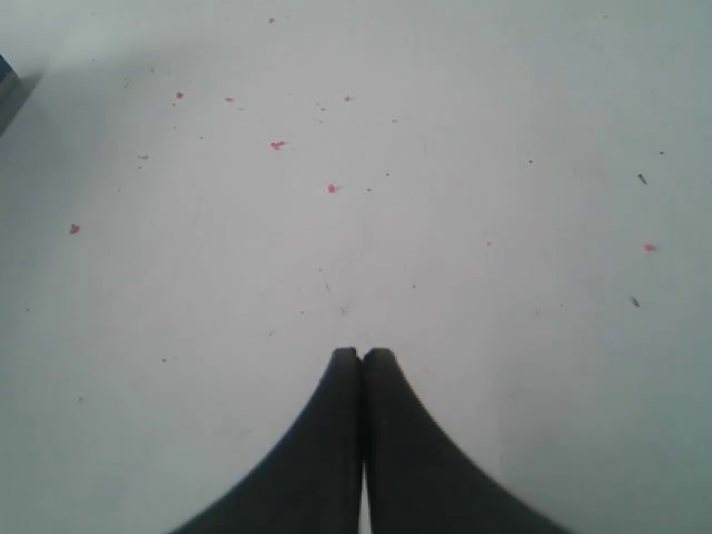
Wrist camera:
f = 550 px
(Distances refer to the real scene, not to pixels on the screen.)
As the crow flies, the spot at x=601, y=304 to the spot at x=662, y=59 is 18.9 centimetres.
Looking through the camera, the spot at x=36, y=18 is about 57.4 centimetres away.
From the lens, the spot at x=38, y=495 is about 23.6 centimetres away.
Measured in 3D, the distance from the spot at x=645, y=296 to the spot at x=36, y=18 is 62.1 centimetres.
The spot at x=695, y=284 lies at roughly 24.1 centimetres from the camera.
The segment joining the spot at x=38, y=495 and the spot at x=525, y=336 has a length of 22.0 centimetres.
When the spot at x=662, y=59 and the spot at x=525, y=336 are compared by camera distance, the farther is the spot at x=662, y=59.
